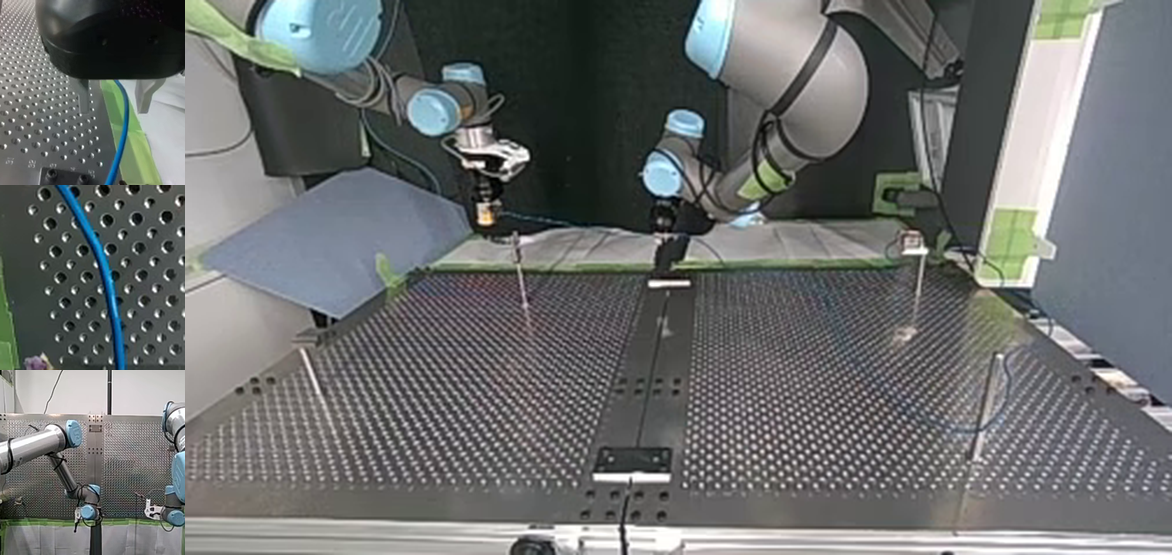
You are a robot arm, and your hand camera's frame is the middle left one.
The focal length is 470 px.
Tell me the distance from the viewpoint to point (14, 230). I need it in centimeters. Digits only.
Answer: 33.6
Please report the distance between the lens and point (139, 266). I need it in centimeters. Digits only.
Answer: 32.3
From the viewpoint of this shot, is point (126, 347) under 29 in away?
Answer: yes
